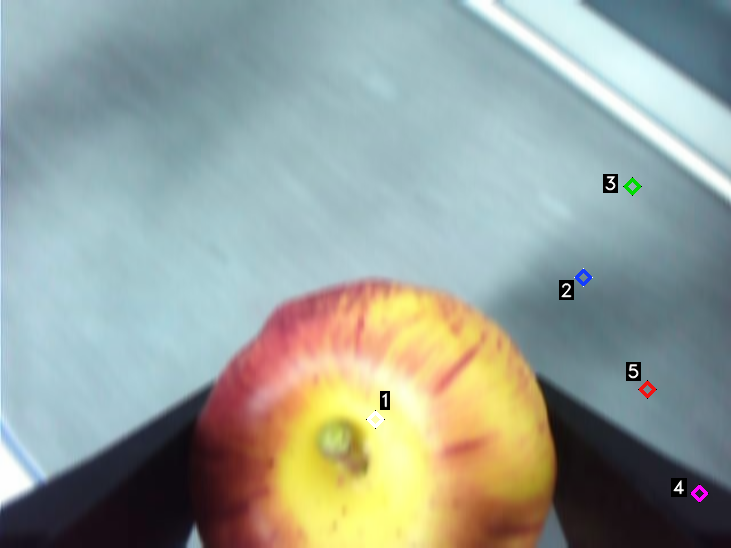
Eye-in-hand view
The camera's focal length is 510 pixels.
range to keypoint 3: 27.2 centimeters.
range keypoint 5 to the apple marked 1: 22.0 centimeters.
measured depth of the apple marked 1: 8.3 centimeters.
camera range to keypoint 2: 26.7 centimeters.
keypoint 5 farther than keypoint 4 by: 18.1 centimeters.
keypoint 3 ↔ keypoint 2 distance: 5.6 centimeters.
